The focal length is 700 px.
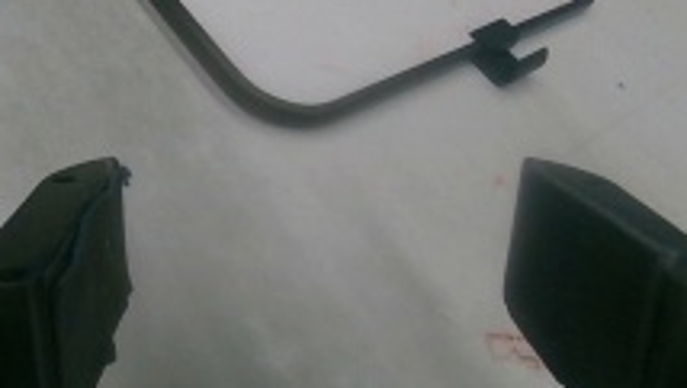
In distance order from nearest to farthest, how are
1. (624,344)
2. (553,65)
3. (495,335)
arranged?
(624,344) → (495,335) → (553,65)

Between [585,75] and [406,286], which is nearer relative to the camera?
[406,286]

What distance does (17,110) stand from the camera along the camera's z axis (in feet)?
0.443

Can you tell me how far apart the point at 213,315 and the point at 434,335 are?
0.155 feet

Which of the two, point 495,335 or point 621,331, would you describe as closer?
point 621,331

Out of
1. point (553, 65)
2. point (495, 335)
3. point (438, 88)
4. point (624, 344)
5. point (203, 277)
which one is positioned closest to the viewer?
point (624, 344)

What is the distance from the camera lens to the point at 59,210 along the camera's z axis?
3.15 inches

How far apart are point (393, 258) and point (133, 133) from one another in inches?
2.44

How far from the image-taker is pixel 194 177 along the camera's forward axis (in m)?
0.144

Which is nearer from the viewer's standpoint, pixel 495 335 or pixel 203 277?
pixel 203 277

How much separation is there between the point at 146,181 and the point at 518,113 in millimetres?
110

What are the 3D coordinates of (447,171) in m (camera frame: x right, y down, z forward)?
(0.025, -0.006, 0.177)

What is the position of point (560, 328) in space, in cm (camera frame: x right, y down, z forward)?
(2.8, 1.8, 9.6)

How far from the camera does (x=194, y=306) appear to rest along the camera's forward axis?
5.05 inches

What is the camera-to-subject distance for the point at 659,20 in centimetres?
26.6

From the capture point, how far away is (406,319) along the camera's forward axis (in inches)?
5.78

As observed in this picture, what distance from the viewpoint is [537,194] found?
3.93 inches

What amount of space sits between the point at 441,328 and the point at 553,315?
54 mm

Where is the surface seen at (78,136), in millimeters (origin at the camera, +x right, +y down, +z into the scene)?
(-54, -12, 138)

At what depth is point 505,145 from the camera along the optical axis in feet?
0.627

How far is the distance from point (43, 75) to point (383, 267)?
8.4cm

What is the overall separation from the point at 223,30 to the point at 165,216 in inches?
2.13

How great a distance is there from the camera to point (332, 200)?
0.513 ft
